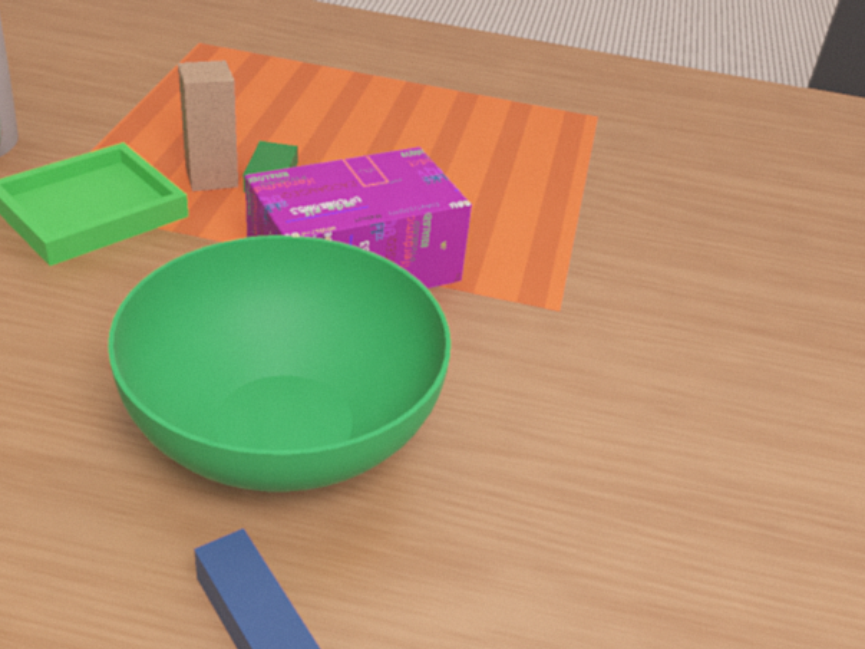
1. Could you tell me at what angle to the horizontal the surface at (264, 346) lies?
36 deg
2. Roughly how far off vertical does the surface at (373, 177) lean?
90 deg
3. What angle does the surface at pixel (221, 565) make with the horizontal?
0 deg
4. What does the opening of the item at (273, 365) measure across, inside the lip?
17 cm
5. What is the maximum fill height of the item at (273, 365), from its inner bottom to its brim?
7 cm
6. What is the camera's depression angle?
39 deg
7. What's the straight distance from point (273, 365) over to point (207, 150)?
21 cm
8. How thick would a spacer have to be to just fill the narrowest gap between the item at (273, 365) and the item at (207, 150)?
16 cm
